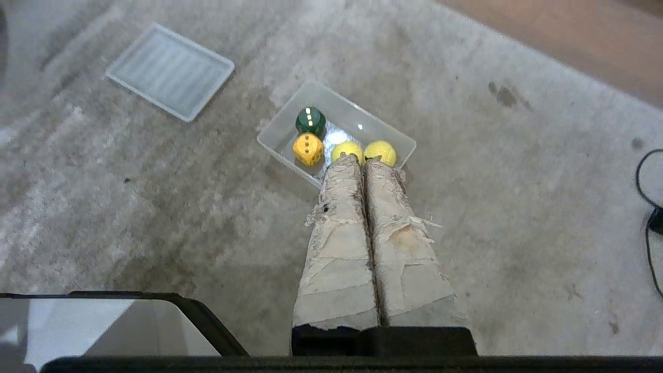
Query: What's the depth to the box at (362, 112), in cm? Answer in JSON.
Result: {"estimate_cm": 68.8}
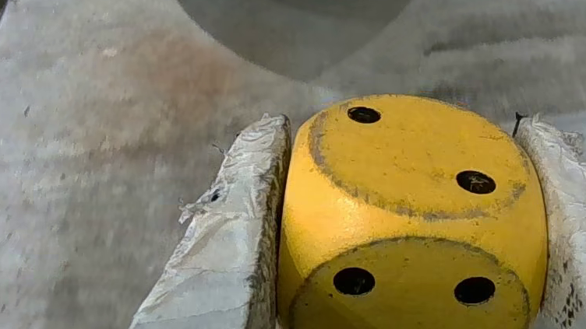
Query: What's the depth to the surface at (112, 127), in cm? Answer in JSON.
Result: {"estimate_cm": 87.8}
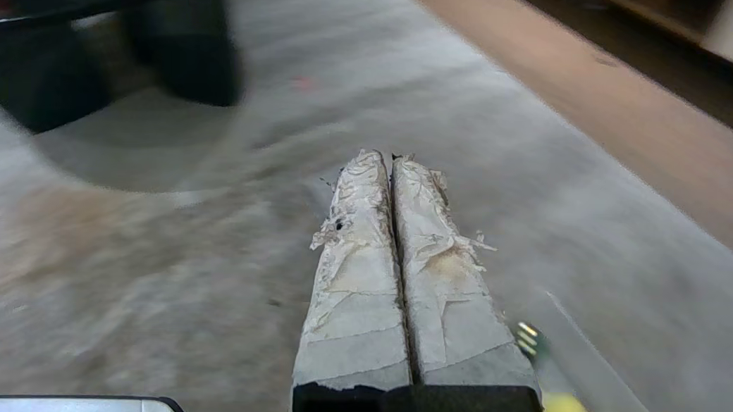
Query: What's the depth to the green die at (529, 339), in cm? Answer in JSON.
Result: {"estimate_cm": 74.3}
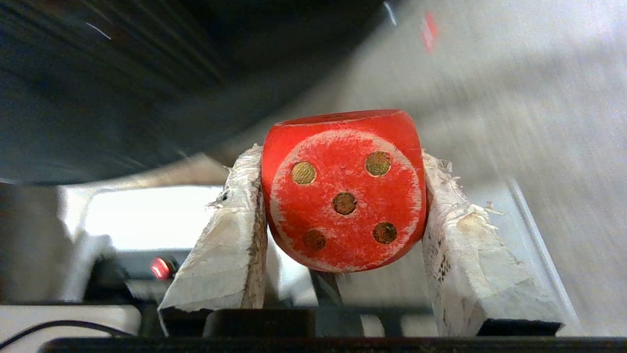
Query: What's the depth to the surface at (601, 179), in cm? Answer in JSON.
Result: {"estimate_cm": 58.1}
